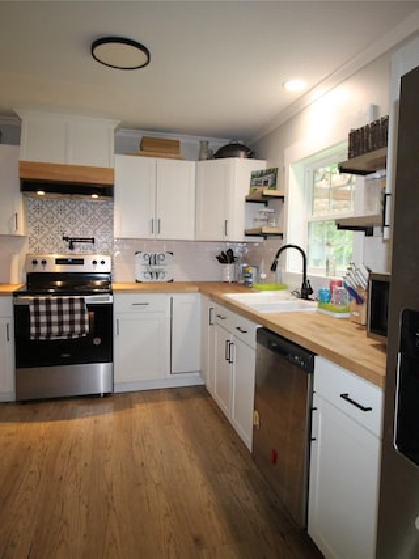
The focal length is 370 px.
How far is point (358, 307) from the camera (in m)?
1.84
